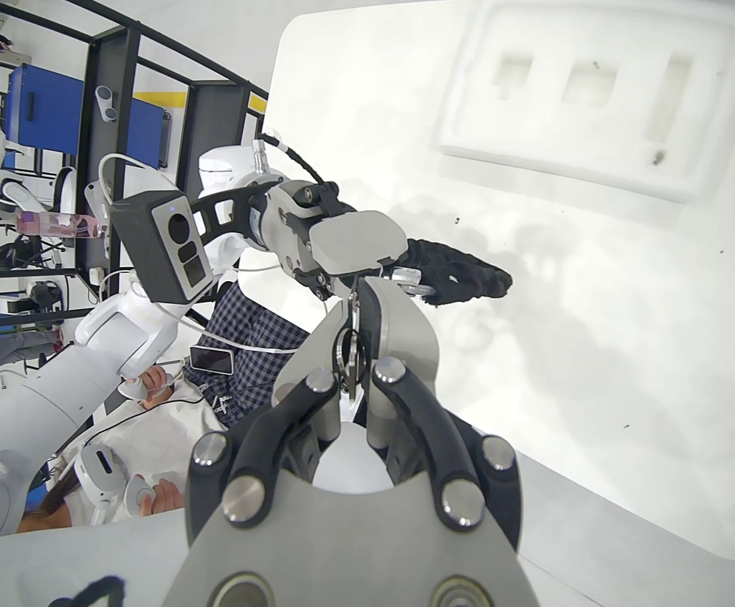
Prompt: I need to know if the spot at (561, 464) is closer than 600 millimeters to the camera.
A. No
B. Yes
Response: B

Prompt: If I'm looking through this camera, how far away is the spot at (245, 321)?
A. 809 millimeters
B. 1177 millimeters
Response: A

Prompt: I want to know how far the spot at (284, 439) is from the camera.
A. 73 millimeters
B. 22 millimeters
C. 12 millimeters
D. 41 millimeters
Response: A

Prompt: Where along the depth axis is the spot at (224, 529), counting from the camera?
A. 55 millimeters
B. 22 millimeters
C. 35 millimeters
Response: A

